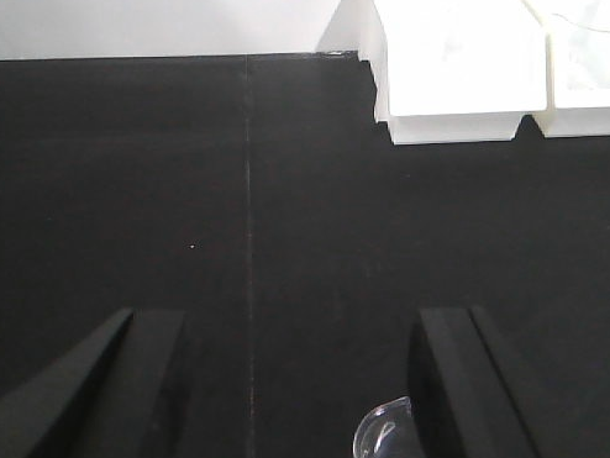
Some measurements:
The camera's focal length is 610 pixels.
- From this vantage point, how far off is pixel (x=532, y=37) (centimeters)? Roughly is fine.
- 57cm
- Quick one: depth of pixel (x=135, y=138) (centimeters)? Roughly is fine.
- 63cm
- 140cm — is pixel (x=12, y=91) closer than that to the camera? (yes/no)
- yes
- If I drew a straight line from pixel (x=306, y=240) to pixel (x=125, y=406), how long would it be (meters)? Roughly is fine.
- 0.44m
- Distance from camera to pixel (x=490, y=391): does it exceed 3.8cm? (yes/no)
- yes
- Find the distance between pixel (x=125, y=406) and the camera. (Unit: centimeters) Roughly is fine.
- 9cm
